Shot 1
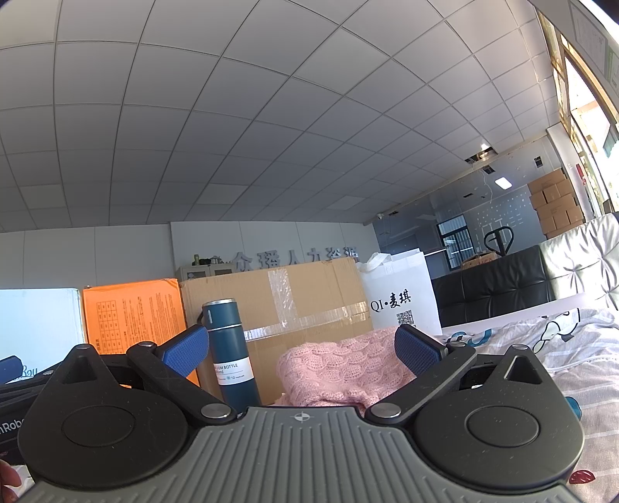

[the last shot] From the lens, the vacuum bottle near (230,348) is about 1.5 feet away.
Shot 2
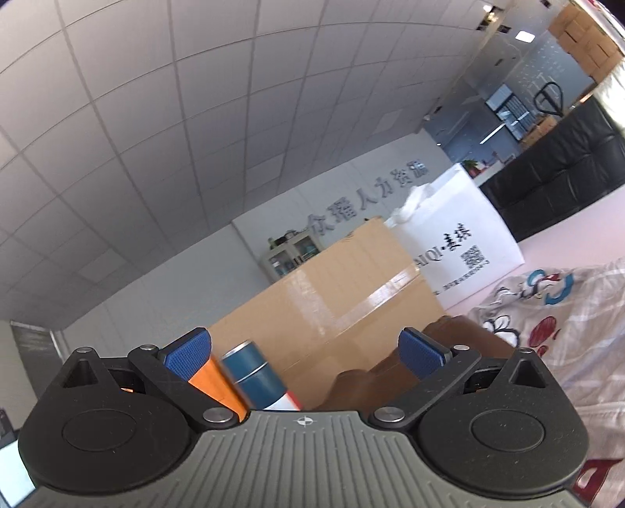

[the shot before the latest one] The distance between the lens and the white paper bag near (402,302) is 2.4 feet.
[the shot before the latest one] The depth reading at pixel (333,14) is 4.4 feet.
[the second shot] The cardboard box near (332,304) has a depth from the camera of 1.7 feet.
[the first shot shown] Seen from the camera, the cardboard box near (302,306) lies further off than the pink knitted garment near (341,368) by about 0.9 feet.
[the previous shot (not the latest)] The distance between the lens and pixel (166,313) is 1.6 feet.
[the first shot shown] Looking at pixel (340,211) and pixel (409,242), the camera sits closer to pixel (340,211).
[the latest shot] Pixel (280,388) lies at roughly 1.4 feet from the camera.
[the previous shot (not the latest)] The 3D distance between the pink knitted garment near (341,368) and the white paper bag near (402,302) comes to 1.5 feet.
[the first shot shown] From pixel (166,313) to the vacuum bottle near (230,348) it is 0.5 feet.
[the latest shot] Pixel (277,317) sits 1.7 feet from the camera.
